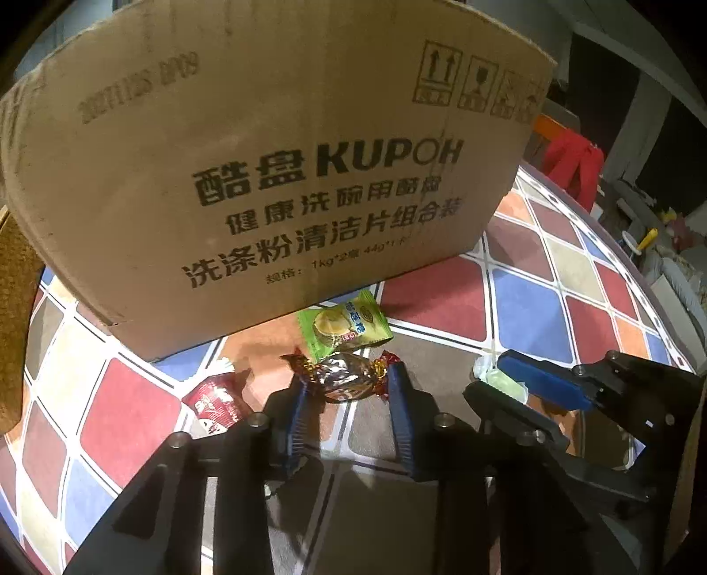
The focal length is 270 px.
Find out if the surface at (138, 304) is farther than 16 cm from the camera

No

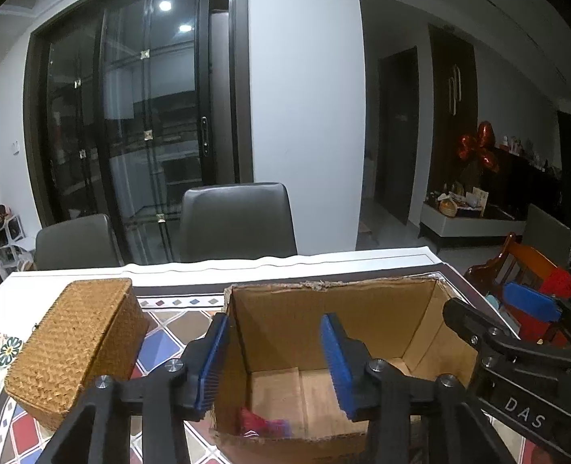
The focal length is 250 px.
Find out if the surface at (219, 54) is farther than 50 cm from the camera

Yes

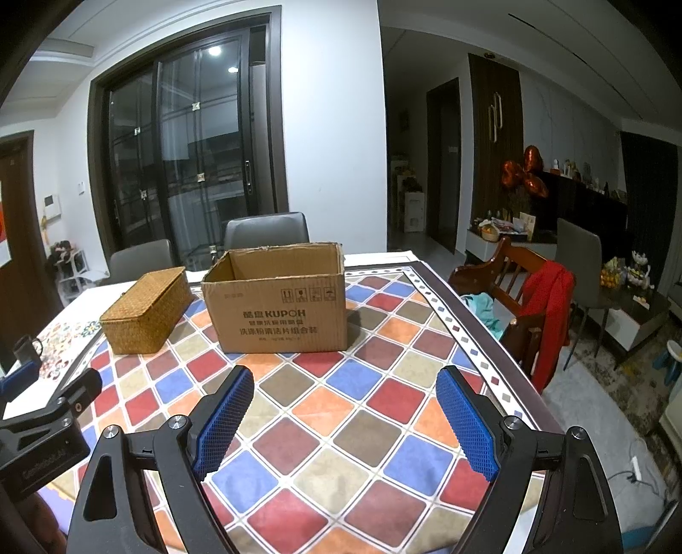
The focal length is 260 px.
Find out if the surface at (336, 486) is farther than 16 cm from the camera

Yes

